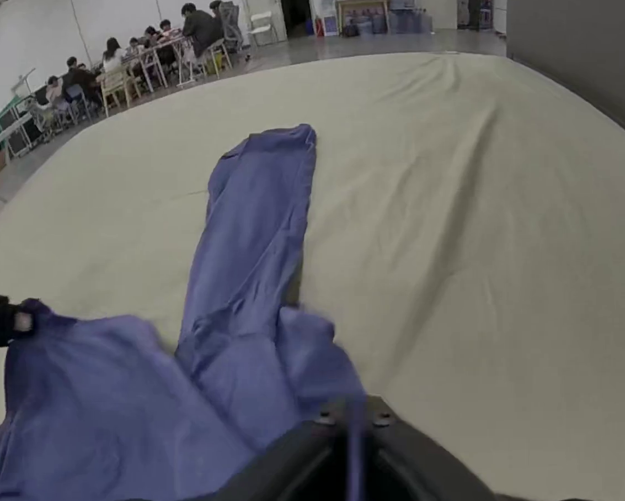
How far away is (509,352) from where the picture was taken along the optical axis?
19.5 cm

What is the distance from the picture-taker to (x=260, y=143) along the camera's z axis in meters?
0.478

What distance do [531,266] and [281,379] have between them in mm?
240

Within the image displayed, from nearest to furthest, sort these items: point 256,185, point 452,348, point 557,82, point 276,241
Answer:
point 452,348 → point 276,241 → point 256,185 → point 557,82

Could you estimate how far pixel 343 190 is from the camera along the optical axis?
1.251ft

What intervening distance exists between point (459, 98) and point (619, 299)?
1.735 feet

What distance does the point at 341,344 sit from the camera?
0.235 metres

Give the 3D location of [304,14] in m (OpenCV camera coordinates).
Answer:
(-0.342, -5.045, 5.522)

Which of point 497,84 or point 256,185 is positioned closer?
point 256,185

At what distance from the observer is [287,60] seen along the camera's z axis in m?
4.092

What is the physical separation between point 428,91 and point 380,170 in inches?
14.62

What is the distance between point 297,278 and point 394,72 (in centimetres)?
75.6

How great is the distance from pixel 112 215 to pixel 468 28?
24.523ft

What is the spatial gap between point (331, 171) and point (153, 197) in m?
0.300

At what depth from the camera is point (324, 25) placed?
530.1cm

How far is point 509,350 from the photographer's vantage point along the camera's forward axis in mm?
196

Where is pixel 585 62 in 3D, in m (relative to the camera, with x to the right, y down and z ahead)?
(0.646, -0.479, 0.474)

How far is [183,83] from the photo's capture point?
4316 mm

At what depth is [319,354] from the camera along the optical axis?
0.708 ft

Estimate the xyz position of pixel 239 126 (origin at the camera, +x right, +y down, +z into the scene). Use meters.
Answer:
(-0.161, -0.263, 0.633)

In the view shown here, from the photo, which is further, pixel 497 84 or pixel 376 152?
pixel 497 84

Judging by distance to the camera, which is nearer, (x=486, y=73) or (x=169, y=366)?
(x=169, y=366)

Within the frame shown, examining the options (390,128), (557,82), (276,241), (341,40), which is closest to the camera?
(276,241)
